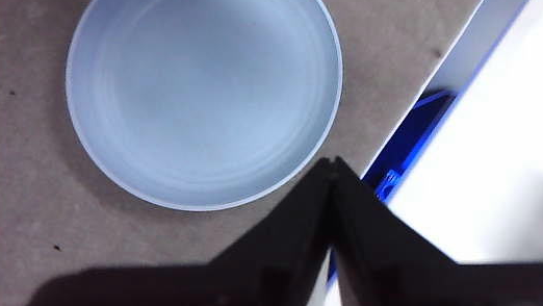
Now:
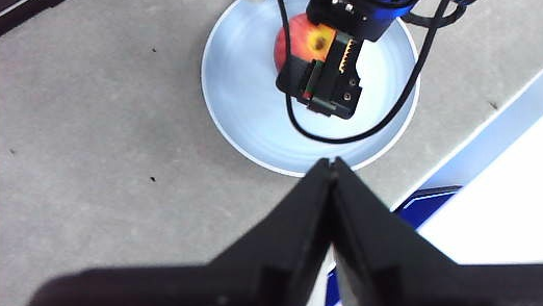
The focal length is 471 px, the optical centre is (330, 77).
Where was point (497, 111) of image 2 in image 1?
[442, 59]
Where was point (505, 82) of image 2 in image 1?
[445, 20]
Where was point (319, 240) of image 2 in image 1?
on the gripper
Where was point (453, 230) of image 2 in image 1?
[416, 213]
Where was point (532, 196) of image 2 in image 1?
[497, 150]
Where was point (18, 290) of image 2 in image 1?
out of view
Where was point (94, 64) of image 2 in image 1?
out of view
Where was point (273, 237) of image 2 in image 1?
on the gripper
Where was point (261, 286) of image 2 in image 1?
on the gripper
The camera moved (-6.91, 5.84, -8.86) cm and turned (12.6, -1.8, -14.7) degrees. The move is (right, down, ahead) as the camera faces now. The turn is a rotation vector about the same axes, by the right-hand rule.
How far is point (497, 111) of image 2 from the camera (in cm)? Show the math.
Match in image 1: (442, 59)
Lens distortion: small
Corrected for the turn = (442, 59) rotated by (-12.6, 1.8, 14.7) degrees = (448, 195)
Shift in y = 195 - 111 = 84 px
Pixels from centre = 195 - 77 = 118 px
Depth = (focal length * move down - pixels from centre * move ahead) / shift = (471 * 5.84 - 118 * (-8.86)) / 84 = (2750.64 - (-1045.48)) / 84 = 3796.12 / 84 = 45.2 cm
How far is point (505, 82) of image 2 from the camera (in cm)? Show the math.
Match in image 1: (445, 20)
Lens distortion: small
Corrected for the turn = (445, 20) rotated by (-12.6, 1.8, 14.7) degrees = (459, 156)
Shift in y = 156 - 82 = 74 px
Pixels from centre = 156 - 77 = 79 px
Depth = (focal length * move down - pixels from centre * move ahead) / shift = (471 * 5.84 - 79 * (-8.86)) / 74 = (2750.64 - (-699.94)) / 74 = 3450.58 / 74 = 46.6 cm
